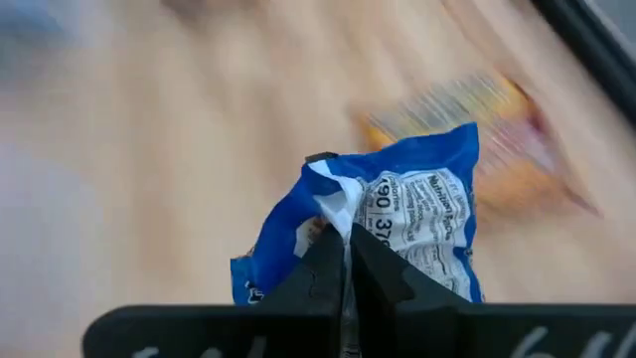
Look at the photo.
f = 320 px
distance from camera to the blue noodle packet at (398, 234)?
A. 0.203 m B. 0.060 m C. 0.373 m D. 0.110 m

D

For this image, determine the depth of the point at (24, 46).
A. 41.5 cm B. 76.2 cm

A

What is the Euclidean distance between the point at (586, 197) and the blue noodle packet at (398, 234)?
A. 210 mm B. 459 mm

A

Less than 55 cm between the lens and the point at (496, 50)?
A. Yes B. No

A

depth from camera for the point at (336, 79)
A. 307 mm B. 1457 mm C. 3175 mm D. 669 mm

A

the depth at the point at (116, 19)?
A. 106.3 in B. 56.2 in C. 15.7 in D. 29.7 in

C

